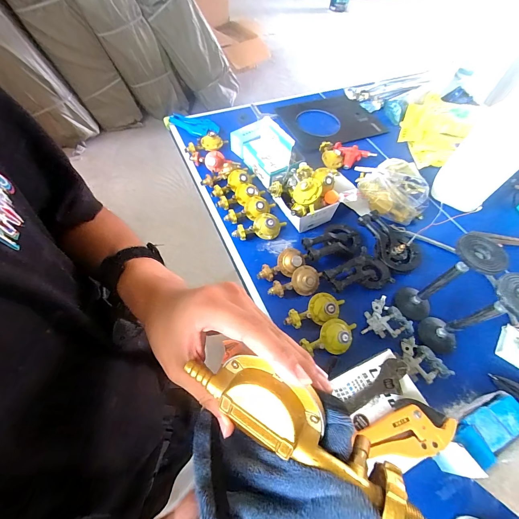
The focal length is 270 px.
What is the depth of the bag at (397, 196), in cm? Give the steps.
Endpoints: (370, 168), (408, 224)
Actual span ≈ 23.6 cm
Span in the image = sqrt((408 - 370)^2 + (224 - 168)^2) = 68 px
Distance = focal length * actual span / span in the image = 270 * 23.6 / 68 = 93.7 cm
